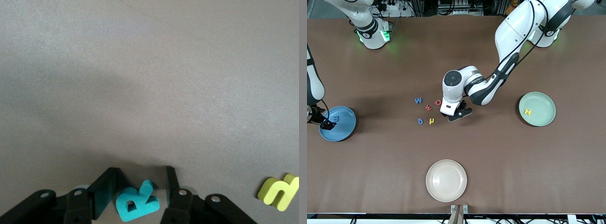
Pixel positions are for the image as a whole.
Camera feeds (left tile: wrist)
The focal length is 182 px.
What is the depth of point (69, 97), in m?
0.14
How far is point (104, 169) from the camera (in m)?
0.15
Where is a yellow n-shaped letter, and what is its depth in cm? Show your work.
Location: (279, 190)
Opposite edges: (269, 205), (288, 174)
Size in pixels = √((288 - 269)² + (205 - 174)²) = 36 px
True size ≈ 3.3 cm
Depth = focal length · true size / size in pixels = 182 · 3.3 / 36 = 16.7 cm
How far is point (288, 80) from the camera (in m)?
0.15
